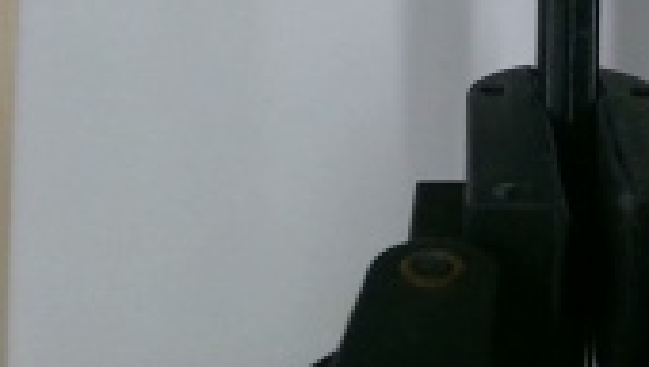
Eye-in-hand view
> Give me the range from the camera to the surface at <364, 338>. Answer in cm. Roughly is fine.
7 centimeters
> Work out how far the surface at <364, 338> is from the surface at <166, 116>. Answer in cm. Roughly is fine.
9 centimeters
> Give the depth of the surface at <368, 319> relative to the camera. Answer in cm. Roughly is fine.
7 centimeters
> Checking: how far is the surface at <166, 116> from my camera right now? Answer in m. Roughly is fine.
0.14 meters
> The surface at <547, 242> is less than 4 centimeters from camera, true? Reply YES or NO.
NO
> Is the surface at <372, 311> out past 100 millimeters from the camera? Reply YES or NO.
NO
